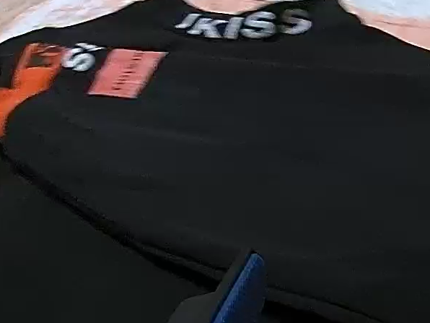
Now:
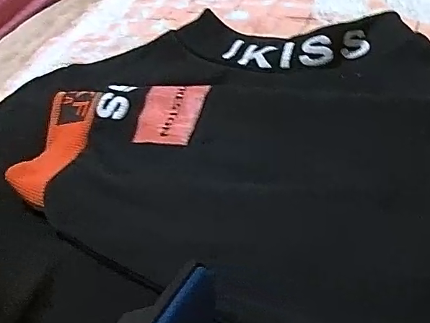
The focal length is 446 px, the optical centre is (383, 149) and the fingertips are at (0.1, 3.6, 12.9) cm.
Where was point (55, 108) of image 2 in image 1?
[25, 56]
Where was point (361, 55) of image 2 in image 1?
[300, 31]
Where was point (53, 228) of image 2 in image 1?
[9, 159]
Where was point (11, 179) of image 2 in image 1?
out of view
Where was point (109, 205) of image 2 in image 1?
[59, 140]
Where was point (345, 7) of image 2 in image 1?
out of view
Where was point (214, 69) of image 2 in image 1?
[169, 37]
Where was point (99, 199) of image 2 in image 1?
[52, 135]
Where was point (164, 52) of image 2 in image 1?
[128, 20]
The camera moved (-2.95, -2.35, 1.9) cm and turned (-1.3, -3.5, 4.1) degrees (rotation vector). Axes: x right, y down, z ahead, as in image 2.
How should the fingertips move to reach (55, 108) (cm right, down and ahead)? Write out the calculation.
Same point in image 1: (25, 56)
Lens distortion: too large to triangulate
Estimated depth ≈ 24.8 cm
Right of the camera ≈ -22.8 cm
Down from the camera ≈ -2.8 cm
From the fingertips = (right, down, depth) - fingertips = (-22.8, -2.8, 24.8) - (0.1, 3.6, 12.9) = (-22.9, -6.4, 11.9) cm
Between the fingers? no
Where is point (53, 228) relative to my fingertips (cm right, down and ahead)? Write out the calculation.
Same point in image 1: (9, 159)
Lens distortion: too large to triangulate
Estimated depth ≈ 19.4 cm
Right of the camera ≈ -18.2 cm
Down from the camera ≈ 4.4 cm
From the fingertips = (right, down, depth) - fingertips = (-18.2, 4.4, 19.4) - (0.1, 3.6, 12.9) = (-18.3, 0.8, 6.5) cm
Between the fingers? no
